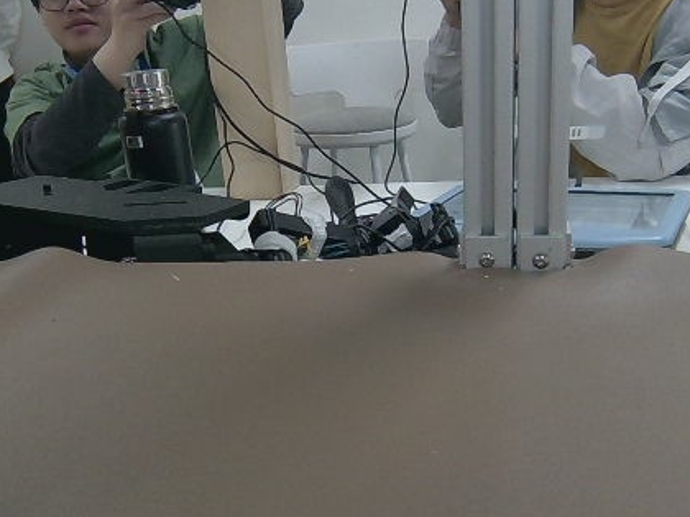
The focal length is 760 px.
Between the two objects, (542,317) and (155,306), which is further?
(155,306)

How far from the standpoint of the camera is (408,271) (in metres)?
0.507

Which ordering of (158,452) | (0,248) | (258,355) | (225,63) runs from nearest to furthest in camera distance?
(158,452)
(258,355)
(0,248)
(225,63)

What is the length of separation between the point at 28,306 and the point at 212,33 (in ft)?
2.413

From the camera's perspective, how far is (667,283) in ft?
1.488

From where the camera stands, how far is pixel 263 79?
114.8cm

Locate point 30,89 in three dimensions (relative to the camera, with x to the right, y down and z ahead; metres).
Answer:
(-0.603, -0.324, 1.469)

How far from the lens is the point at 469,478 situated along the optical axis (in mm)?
289

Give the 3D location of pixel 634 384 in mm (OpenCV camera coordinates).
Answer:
(132, 58, 346)

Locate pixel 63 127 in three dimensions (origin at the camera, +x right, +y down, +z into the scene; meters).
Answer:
(-0.482, -0.225, 1.309)

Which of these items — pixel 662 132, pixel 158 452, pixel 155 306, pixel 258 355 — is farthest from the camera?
pixel 662 132

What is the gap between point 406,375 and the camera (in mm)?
372

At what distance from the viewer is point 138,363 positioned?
408 mm

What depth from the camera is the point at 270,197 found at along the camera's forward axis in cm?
120.2

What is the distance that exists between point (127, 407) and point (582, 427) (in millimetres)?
208

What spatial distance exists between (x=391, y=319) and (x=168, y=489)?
180 mm

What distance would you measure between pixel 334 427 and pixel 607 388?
125 mm

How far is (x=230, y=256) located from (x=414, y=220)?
244mm

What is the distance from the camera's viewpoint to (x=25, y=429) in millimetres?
350

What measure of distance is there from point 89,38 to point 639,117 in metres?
0.960

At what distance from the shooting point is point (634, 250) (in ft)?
1.625

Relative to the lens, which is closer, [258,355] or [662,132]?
[258,355]
